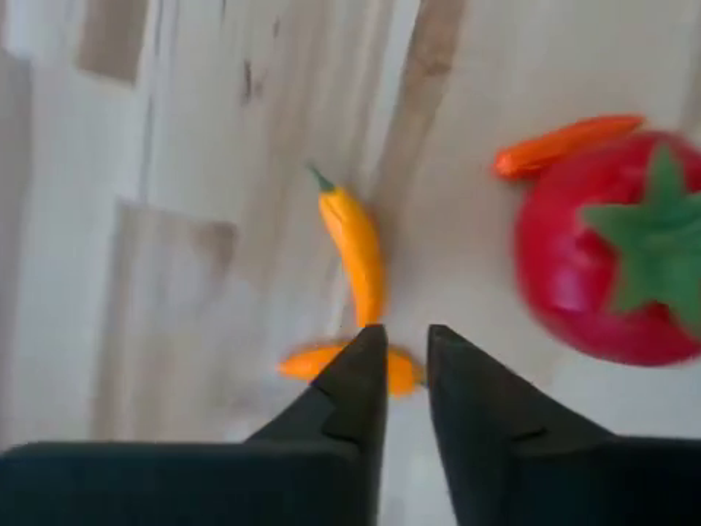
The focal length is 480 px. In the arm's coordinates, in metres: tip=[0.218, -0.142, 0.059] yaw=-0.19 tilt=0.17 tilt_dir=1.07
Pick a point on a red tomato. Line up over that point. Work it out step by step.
Red tomato: pixel (636, 250)
Spot straight below the gripper: (386, 286)
Gap right in the image: about 0.056 m
Gap up in the image: about 0.021 m
Image right, in the arm's axes = (cos(yaw), sin(yaw)) = (cos(-0.19), sin(-0.19)) = (0.982, -0.189)
Image up, in the arm's axes = (-sin(yaw), cos(yaw)) = (0.189, 0.982)
Move = gap right * image right + gap up * image up = 0.056 * (0.982, -0.189) + 0.021 * (0.189, 0.982) = (0.059, 0.010) m
Goal = tip + move = (0.218, -0.142) + (0.059, 0.010) = (0.277, -0.132) m
Distance to move = sqrt(0.059^2 + 0.010^2) = 0.060 m
Already lined up (within 0.02 m)? 0.060 >= 0.02, so no
